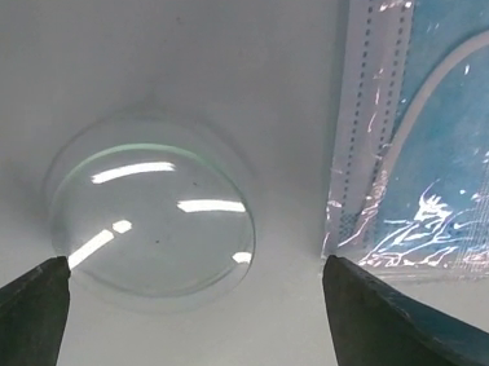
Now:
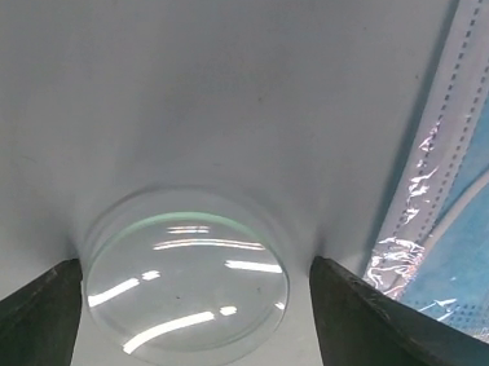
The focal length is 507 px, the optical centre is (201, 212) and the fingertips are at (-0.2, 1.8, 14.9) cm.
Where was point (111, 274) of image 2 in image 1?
[83, 226]
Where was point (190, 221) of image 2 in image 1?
[143, 157]
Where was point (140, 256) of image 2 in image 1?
[106, 206]
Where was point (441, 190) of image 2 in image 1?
[391, 93]
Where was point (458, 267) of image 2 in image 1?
[431, 180]
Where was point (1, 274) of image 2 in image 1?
out of view
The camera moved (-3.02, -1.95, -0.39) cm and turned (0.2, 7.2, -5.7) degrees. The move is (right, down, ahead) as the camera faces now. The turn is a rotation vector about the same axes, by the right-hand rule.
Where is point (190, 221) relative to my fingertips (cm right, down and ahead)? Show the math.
Match in image 1: (143, 157)
Lens distortion: small
Corrected for the turn = (143, 157) rotated by (-0.2, -7.2, 5.7) degrees = (83, 149)
Parallax in x = 83 - 190 = -107 px
Pixels from centre = 83 - 201 = -118 px
Depth = (focal length * move right - pixels from centre * move ahead) / parallax = (507 * (-3.02) - (-118) * (-0.39)) / (-107) = (-1531.14 - 46.02) / (-107) = -1577.16 / (-107) = 14.7 cm
Right of the camera = (x - centre x) * depth / focal length = (190 - 201) * 14.7 / 507 = -0.3 cm
Down from the camera = (y - centre y) * depth / focal length = (221 - 212) * 14.7 / 507 = 0.3 cm
Offset = (right, down, depth) - fingertips = (-0.3, 0.3, 14.7) - (-0.2, 1.8, 14.9) = (-0.1, -1.5, -0.2) cm
Would the fingertips close on that exact spot? maybe
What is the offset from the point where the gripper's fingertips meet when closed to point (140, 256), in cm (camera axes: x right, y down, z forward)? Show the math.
Match in image 1: (106, 206)
Lens distortion: small
Corrected for the turn = (106, 206) rotated by (-0.2, -7.2, 5.7) degrees = (39, 195)
Parallax in x = 39 - 140 = -101 px
Pixels from centre = 39 - 201 = -162 px
Depth = (focal length * move right - pixels from centre * move ahead) / parallax = (507 * (-3.02) - (-162) * (-0.39)) / (-101) = (-1531.14 - 63.18) / (-101) = -1594.32 / (-101) = 15.8 cm
Right of the camera = (x - centre x) * depth / focal length = (140 - 201) * 15.8 / 507 = -1.9 cm
Down from the camera = (y - centre y) * depth / focal length = (256 - 212) * 15.8 / 507 = 1.4 cm
Offset = (right, down, depth) - fingertips = (-1.9, 1.4, 15.8) - (-0.2, 1.8, 14.9) = (-1.7, -0.4, 0.9) cm
Would the fingertips close on that exact spot? maybe
